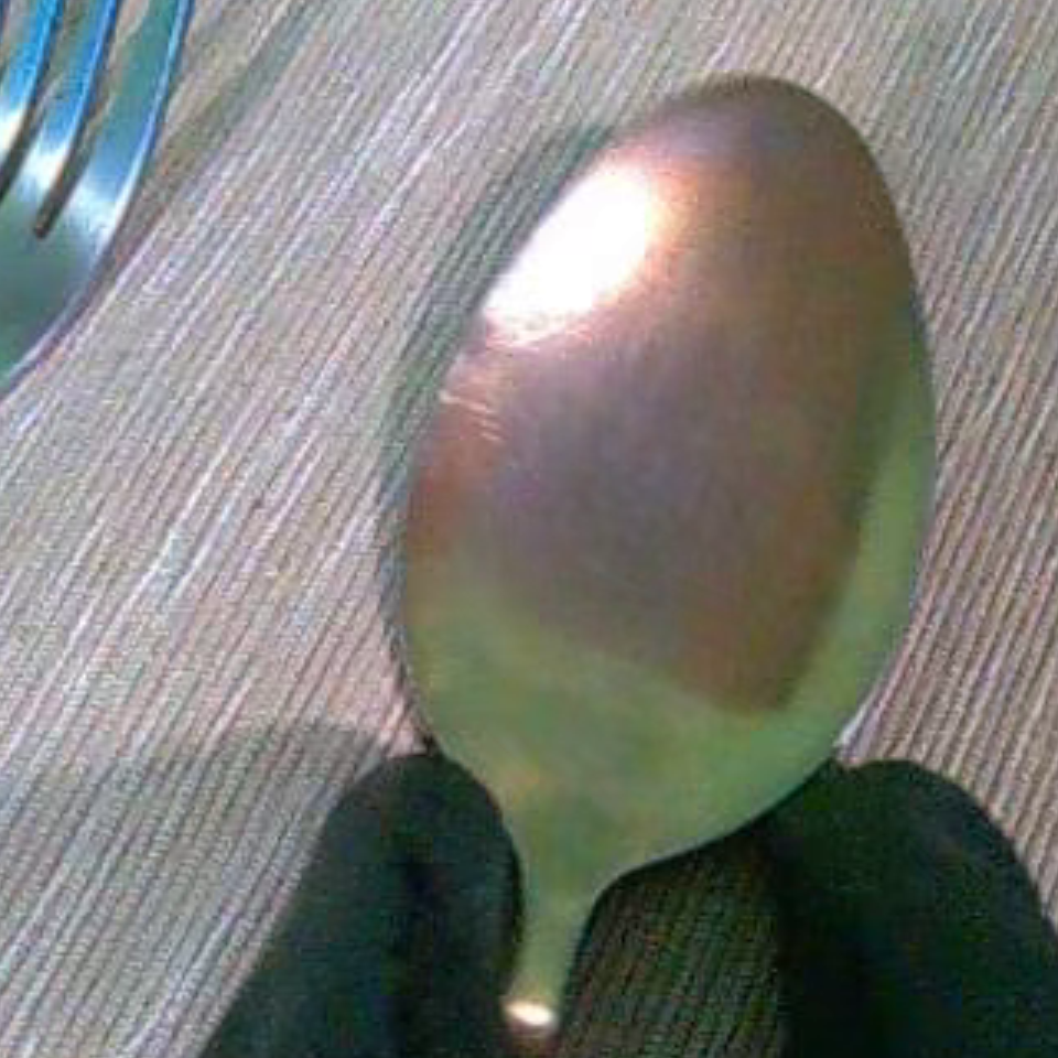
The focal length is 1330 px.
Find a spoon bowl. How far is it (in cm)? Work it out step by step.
Pixel: (672, 484)
Edges: (408, 552), (917, 552)
Span in the image = 917 - 408 = 509 px
Real span ≈ 4.1 cm
Depth = focal length * real span / span in the image = 1330 * 4.1 / 509 = 10.7 cm
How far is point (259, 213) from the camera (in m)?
0.116
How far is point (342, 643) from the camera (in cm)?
10.4
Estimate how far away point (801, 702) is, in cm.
10.1
